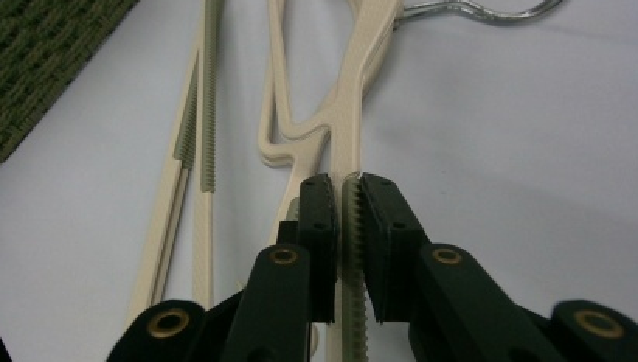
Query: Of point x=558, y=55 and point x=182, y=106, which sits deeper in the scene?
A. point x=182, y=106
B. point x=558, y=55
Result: A. point x=182, y=106
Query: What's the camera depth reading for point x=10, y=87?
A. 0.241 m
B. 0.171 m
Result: A. 0.241 m
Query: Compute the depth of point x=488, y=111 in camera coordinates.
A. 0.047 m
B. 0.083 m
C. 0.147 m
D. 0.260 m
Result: C. 0.147 m
